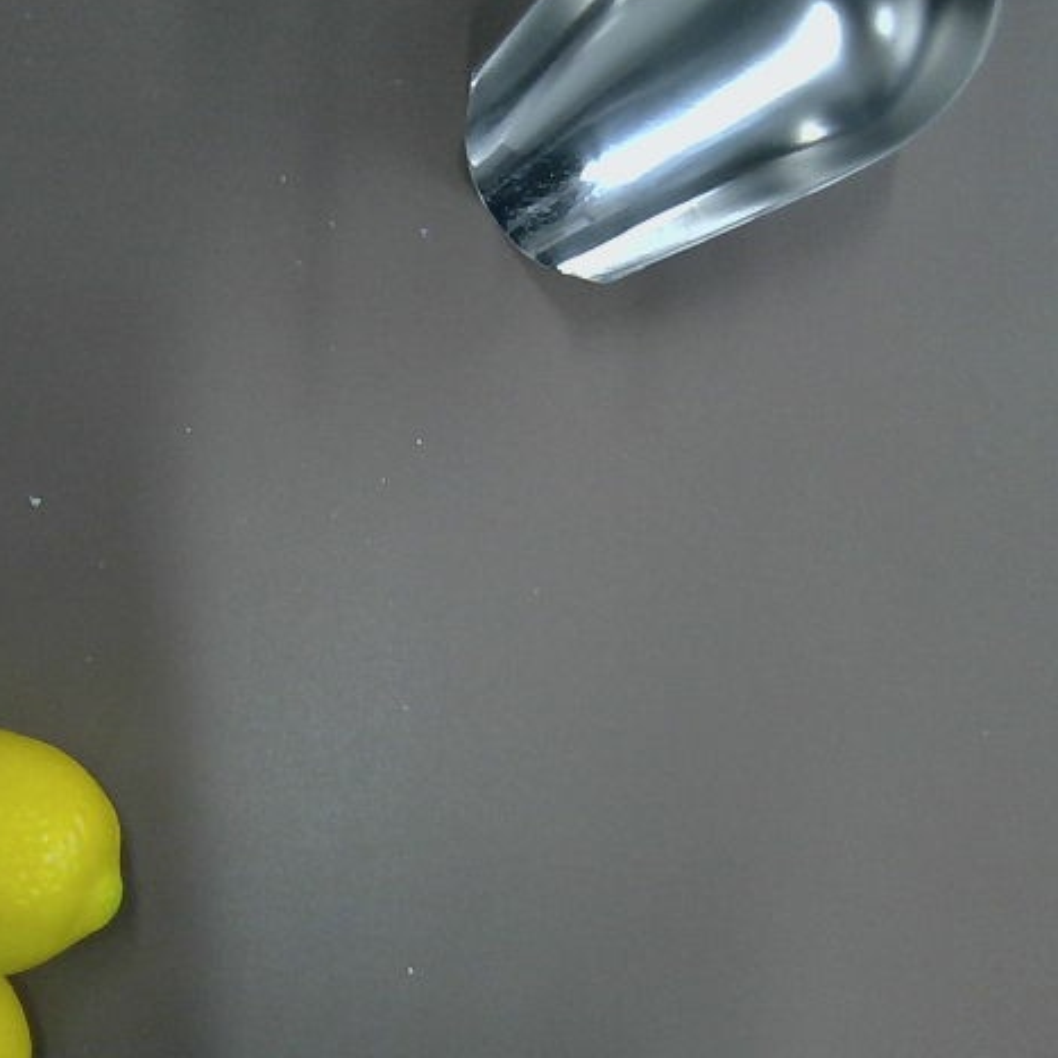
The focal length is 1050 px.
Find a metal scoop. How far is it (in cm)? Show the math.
Position in the image: (719, 105)
Endpoints: (465, 126), (925, 126)
Apparent size = 925 − 465 = 460 px
True size ≈ 12.9 cm
Depth = focal length × true size ÷ apparent size = 1050 × 12.9 ÷ 460 = 29.4 cm
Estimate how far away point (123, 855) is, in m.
0.34
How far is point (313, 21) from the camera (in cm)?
30.6
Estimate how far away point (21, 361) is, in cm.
31.6
